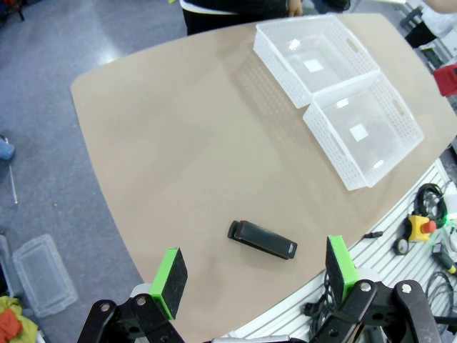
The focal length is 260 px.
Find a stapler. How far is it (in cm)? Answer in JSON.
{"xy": [261, 240], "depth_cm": 41.2}
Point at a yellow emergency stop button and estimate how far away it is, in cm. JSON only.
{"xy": [422, 227], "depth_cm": 62.4}
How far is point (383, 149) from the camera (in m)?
0.58
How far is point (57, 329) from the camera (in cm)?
102.0
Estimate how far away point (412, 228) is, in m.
0.65
